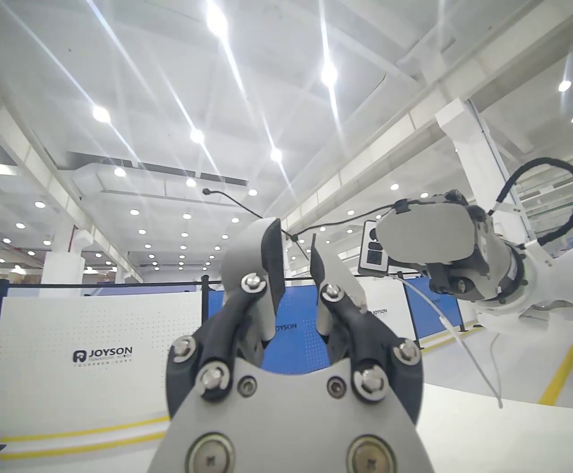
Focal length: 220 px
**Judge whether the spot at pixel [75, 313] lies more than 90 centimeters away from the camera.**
Yes

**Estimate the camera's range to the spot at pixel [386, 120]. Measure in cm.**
494 centimeters

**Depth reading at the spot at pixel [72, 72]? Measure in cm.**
330 centimeters

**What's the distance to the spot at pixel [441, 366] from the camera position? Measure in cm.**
213 centimeters

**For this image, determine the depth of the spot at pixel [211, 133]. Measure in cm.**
465 centimeters

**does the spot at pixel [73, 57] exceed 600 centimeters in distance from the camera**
No

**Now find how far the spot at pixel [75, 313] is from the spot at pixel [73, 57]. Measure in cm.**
437 centimeters

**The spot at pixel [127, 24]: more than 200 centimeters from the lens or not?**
Yes

